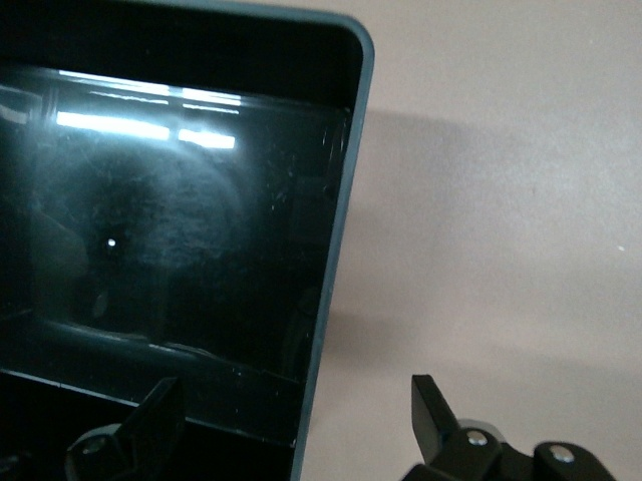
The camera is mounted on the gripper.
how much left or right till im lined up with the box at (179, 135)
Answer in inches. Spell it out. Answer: left three inches
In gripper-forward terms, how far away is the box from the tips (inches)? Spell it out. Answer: four inches
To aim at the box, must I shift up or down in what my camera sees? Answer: up
